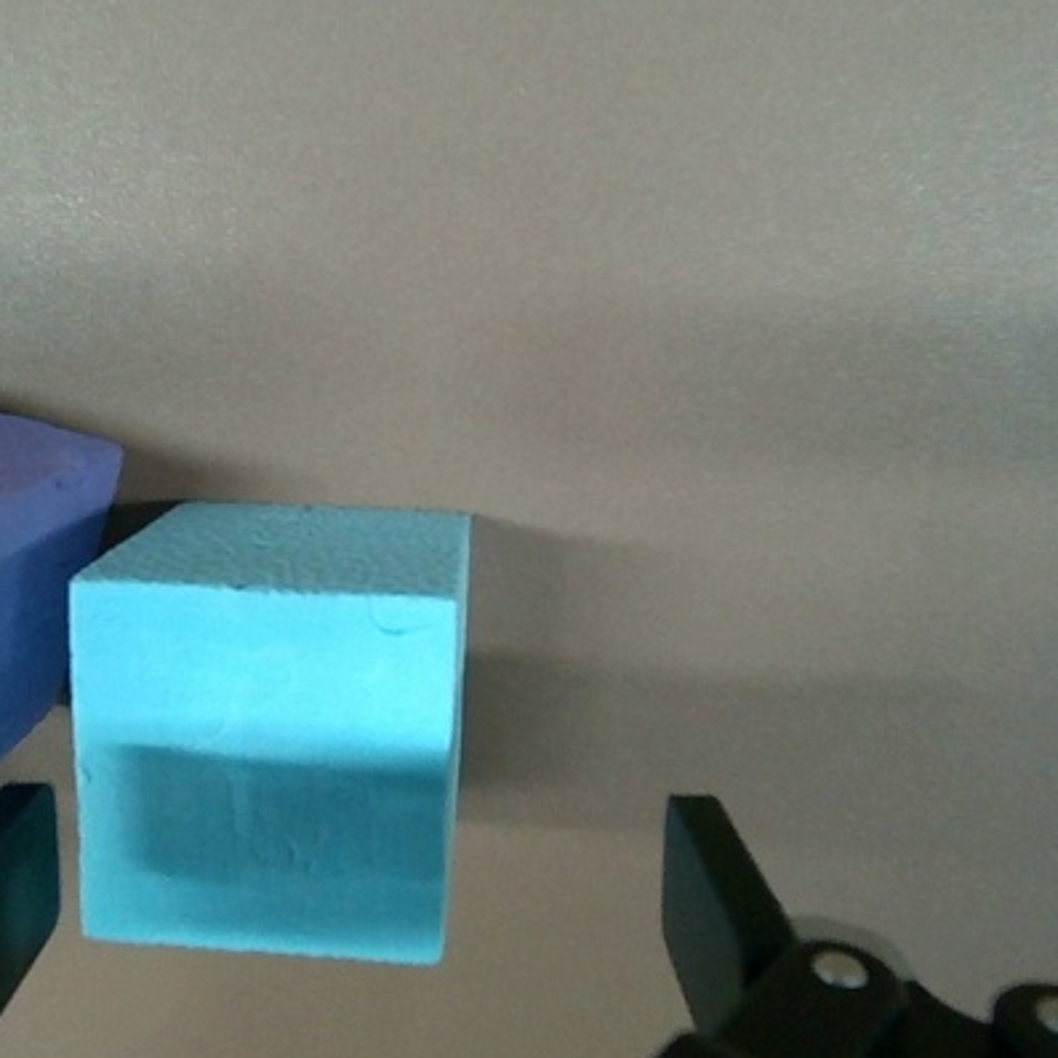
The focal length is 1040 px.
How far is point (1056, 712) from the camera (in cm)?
20.6
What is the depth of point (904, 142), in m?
0.19
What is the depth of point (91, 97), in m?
0.20
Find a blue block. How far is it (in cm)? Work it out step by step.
Pixel: (267, 656)
Opposite edges: (75, 722), (458, 738)
Apparent span = sqrt((458 - 75)^2 + (738 - 722)^2) = 383 px
Real span: about 5.9 cm
Distance from the camera = focal length * real span / apparent span = 1040 * 5.9 / 383 = 16.0 cm
